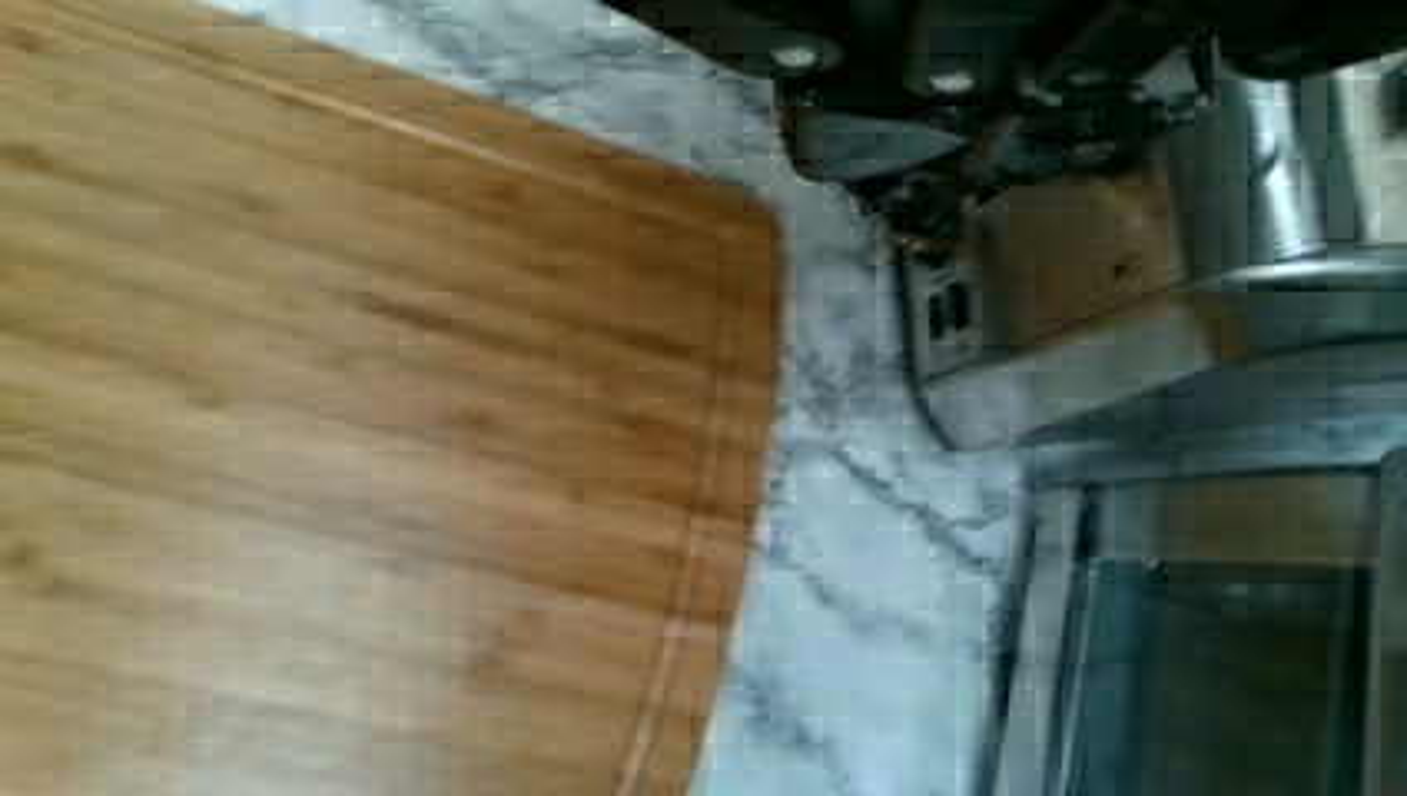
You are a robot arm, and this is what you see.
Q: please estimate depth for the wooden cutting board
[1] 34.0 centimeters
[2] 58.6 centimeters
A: [1]
